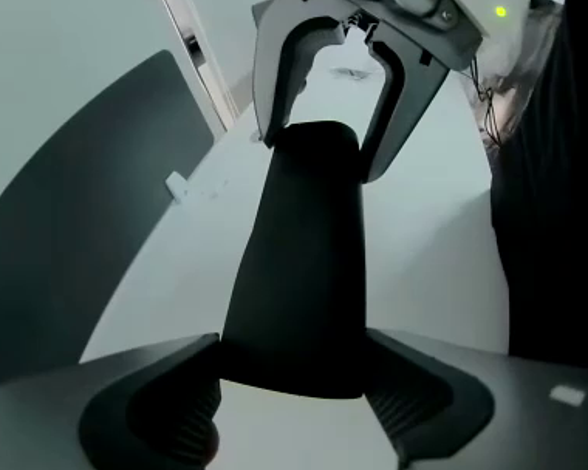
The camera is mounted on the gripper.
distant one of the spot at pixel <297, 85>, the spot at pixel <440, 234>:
spot at pixel <440, 234>
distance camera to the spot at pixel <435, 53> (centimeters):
9.9
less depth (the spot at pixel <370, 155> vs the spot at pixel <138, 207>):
spot at pixel <370, 155>
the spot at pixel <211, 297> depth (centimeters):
32.9
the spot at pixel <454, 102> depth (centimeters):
43.9
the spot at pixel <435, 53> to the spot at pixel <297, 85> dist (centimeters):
9.5
